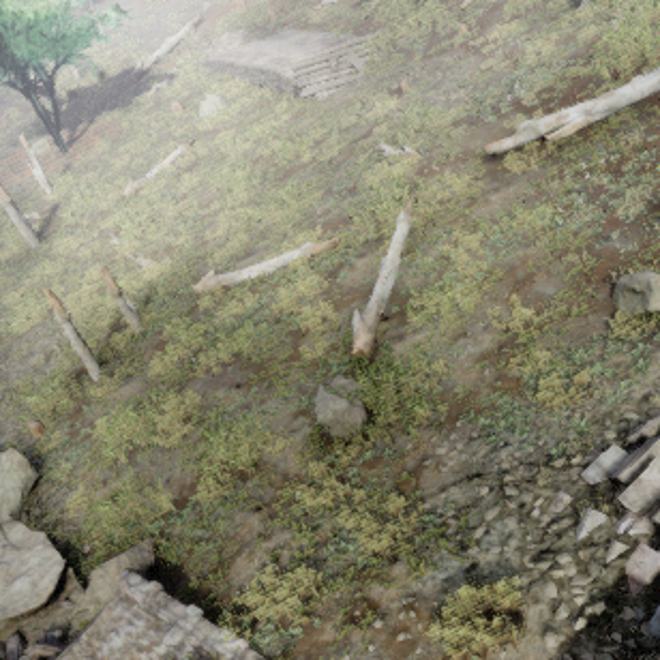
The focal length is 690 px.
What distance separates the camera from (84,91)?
48.0 meters

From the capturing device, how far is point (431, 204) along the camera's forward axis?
630 inches

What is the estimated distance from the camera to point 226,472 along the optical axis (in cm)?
1220

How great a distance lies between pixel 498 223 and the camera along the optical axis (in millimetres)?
14385

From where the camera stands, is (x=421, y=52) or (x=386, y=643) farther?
(x=421, y=52)

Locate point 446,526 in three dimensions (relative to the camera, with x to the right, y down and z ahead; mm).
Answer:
(1601, 2682, 8936)

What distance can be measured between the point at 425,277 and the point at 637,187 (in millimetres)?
4316

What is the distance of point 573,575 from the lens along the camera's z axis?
23.3 ft

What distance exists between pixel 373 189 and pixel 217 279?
4.48m

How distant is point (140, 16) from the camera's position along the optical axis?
55.7m

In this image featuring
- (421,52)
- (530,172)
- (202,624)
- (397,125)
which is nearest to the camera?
(202,624)

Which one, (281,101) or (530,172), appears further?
(281,101)

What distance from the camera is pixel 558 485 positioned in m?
8.57

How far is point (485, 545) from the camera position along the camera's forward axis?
823 cm

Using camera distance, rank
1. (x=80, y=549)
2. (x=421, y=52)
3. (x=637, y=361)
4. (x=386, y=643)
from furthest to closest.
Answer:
(x=421, y=52)
(x=80, y=549)
(x=637, y=361)
(x=386, y=643)

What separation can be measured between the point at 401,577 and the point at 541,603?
6.55 feet

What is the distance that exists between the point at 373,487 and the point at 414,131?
13277mm

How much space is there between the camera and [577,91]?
54.0 ft

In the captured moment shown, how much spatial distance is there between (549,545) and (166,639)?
5.27 m

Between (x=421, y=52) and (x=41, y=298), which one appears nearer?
(x=41, y=298)

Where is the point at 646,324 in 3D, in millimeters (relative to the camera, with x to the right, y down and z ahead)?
(4958, -42, 10544)

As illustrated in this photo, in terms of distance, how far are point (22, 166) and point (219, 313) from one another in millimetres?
28365

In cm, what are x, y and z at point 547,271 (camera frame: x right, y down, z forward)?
(401, -101, 1260)
